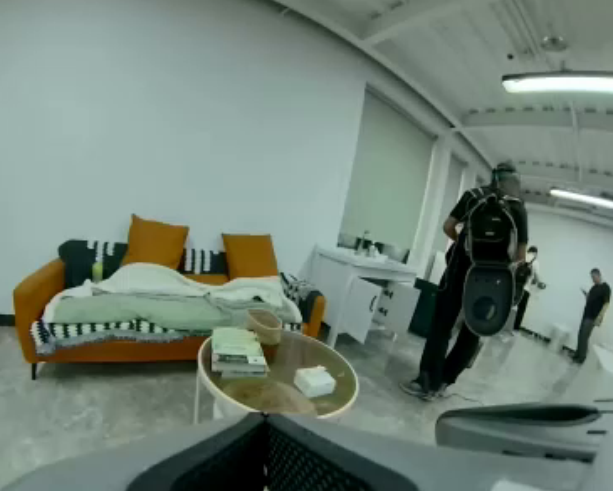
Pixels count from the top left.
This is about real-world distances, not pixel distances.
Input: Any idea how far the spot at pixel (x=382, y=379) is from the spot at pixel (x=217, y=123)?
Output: 2228 mm
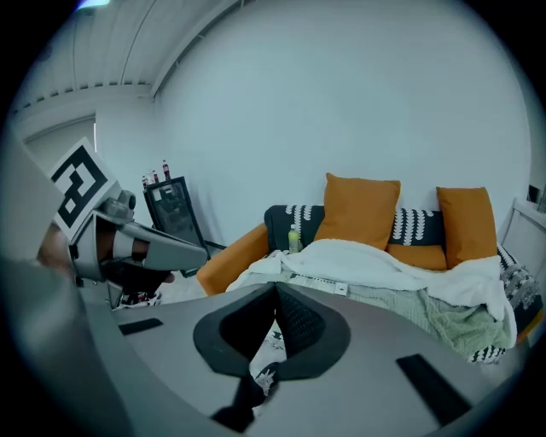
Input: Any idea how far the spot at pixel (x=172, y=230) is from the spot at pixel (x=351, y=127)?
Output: 1670 mm
